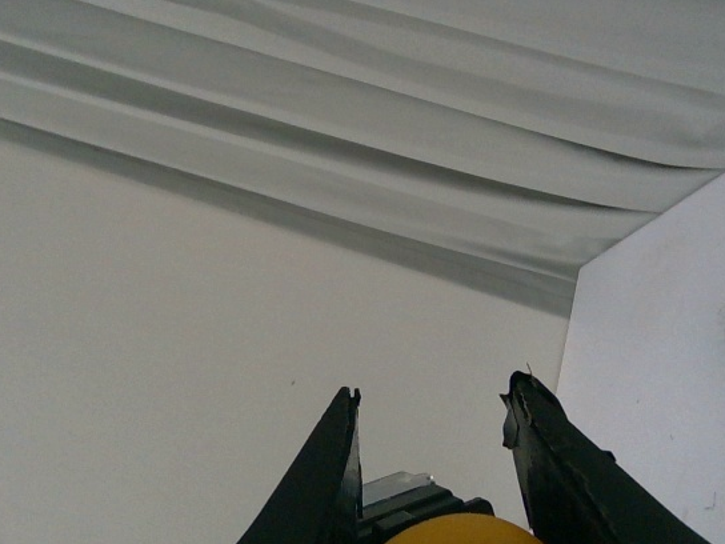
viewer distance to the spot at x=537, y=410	86 millimetres
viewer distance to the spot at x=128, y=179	875 millimetres
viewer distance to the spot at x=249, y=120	643 millimetres
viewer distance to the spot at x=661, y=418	562 millimetres
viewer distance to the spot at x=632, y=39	391 millimetres
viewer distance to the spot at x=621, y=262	745 millimetres
